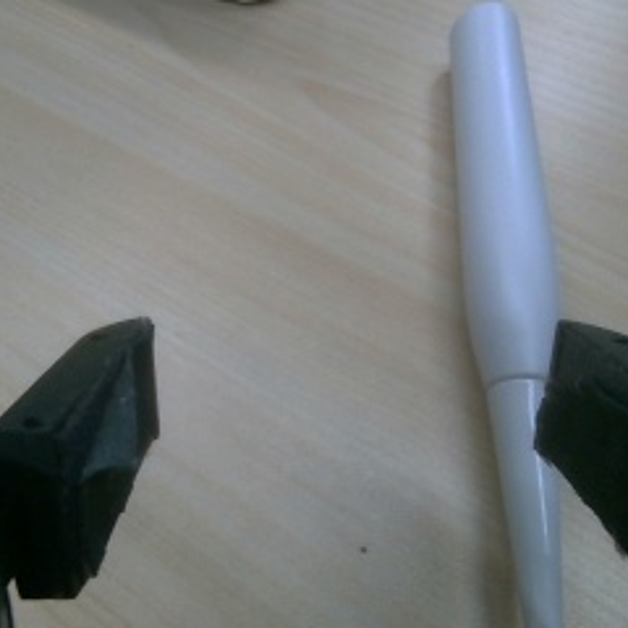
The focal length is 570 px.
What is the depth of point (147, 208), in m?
0.187
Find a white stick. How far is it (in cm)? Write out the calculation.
Pixel: (506, 247)
Opposite edges: (467, 317), (558, 311)
Size in pixels = sqrt((558 - 467)**2 + (317 - 311)**2) = 91 px
Real size ~ 2.5 cm
Distance = focal length * real size / size in pixels = 570 * 2.5 / 91 = 15.7 cm
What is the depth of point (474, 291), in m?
0.164
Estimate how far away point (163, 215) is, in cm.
18.6
